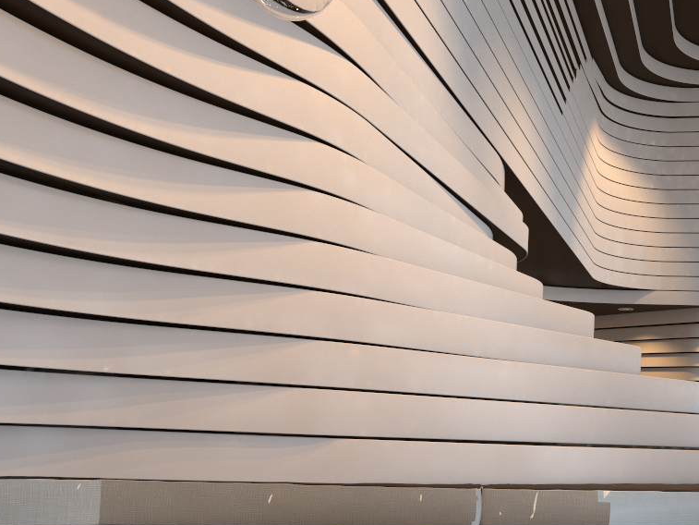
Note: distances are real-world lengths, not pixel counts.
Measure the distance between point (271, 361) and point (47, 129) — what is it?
1.07 m

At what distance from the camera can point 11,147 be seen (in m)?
2.27

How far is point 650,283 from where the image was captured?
10222 mm

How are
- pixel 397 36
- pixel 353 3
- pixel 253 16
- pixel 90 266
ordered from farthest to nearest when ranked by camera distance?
pixel 397 36, pixel 353 3, pixel 253 16, pixel 90 266

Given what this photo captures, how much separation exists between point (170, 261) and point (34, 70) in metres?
0.72

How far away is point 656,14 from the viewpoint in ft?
30.4

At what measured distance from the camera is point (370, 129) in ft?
11.1

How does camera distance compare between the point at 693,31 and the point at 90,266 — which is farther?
the point at 693,31

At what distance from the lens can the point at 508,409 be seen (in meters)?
3.46

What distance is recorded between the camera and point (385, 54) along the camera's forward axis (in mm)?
3578

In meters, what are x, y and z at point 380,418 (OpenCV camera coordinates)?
(0.12, 0.60, 3.09)

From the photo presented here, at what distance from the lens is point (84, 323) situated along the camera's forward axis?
2.64 meters

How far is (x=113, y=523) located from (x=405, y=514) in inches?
42.2

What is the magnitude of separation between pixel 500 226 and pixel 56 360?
3176 mm

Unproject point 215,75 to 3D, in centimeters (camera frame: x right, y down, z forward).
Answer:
(-43, -59, 271)

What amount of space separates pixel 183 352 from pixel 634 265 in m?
8.49

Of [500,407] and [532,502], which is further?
[500,407]

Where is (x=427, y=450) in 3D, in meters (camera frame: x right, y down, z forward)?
(0.31, 0.74, 3.14)

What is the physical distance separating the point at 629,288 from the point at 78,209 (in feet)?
29.1

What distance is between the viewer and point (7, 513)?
2528mm

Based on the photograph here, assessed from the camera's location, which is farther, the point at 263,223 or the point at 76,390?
the point at 263,223

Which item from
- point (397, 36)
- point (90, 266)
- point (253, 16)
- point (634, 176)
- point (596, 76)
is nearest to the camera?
point (90, 266)

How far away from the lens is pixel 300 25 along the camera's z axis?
3035 millimetres
